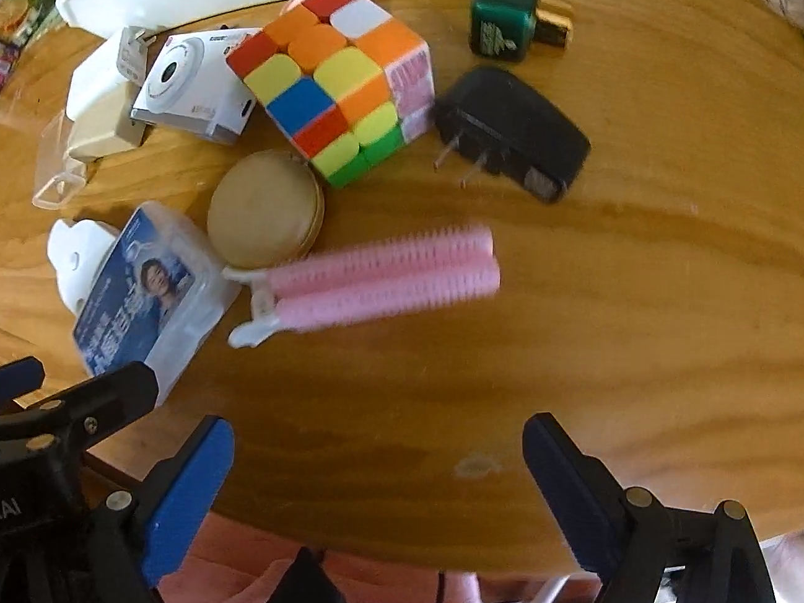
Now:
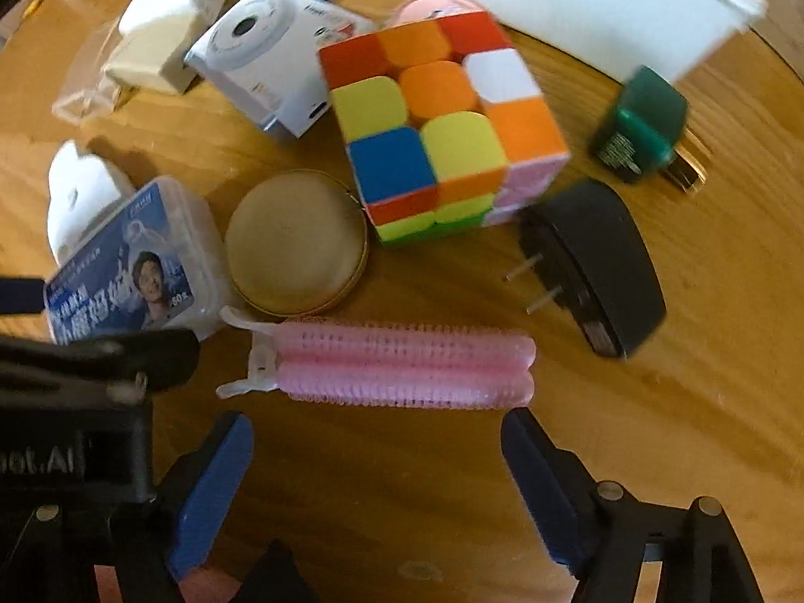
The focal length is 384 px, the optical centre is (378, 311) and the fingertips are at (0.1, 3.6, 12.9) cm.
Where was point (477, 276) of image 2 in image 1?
[418, 179]
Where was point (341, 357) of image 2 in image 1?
[326, 284]
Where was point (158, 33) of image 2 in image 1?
[101, 107]
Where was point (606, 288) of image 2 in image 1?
[524, 142]
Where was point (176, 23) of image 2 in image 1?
[114, 94]
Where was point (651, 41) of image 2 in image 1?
out of view
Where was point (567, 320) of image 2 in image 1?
[507, 184]
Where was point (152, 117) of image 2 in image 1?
[121, 175]
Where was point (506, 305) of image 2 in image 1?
[450, 193]
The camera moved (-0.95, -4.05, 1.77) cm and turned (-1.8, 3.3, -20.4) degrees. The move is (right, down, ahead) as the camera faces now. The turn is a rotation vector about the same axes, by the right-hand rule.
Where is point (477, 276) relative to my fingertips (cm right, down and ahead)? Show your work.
Same point in image 1: (418, 179)
Lens distortion: small
Corrected for the turn = (418, 179) rotated by (1.8, -3.3, 20.4) degrees = (442, 185)
Disparity in y = 185 - 276 = -91 px
Pixels from centre = 185 - 311 = -126 px
Depth = (focal length * move down - pixels from centre * move ahead) / disparity = (384 * (-4.05) - (-126) * 1.77) / (-91) = (-1555.2 - (-223.02)) / (-91) = -1332.18 / (-91) = 14.6 cm
Right of the camera = (x - centre x) * depth / focal length = (477 - 378) * 14.6 / 384 = 3.8 cm
Down from the camera = (y - centre y) * depth / focal length = (276 - 311) * 14.6 / 384 = -1.3 cm
From the fingertips = (right, down, depth) - fingertips = (3.8, -1.3, 14.6) - (0.1, 3.6, 12.9) = (3.7, -4.9, 1.7) cm
Would the fingertips close on that exact spot? no
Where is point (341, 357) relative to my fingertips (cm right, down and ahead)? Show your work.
Same point in image 1: (326, 284)
Lens distortion: small
Corrected for the turn = (326, 284) rotated by (1.8, -3.3, 20.4) degrees = (319, 251)
Disparity in y = 251 - 357 = -106 px
Pixels from centre = 251 - 311 = -60 px
Depth = (focal length * move down - pixels from centre * move ahead) / disparity = (384 * (-4.05) - (-60) * 1.77) / (-106) = (-1555.2 - (-106.2)) / (-106) = -1449 / (-106) = 13.7 cm
Right of the camera = (x - centre x) * depth / focal length = (341 - 378) * 13.7 / 384 = -1.3 cm
Down from the camera = (y - centre y) * depth / focal length = (357 - 311) * 13.7 / 384 = 1.6 cm
From the fingertips = (right, down, depth) - fingertips = (-1.3, 1.6, 13.7) - (0.1, 3.6, 12.9) = (-1.4, -2.0, 0.8) cm
Would the fingertips close on that exact spot? maybe
